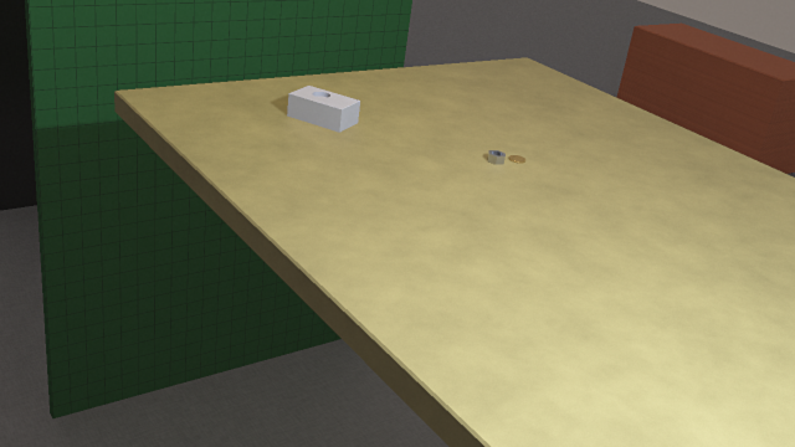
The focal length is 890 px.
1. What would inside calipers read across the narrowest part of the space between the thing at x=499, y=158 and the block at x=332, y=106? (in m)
0.17
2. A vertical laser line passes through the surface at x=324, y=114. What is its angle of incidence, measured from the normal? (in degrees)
90
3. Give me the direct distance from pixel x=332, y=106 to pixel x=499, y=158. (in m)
0.21
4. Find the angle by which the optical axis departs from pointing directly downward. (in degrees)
64
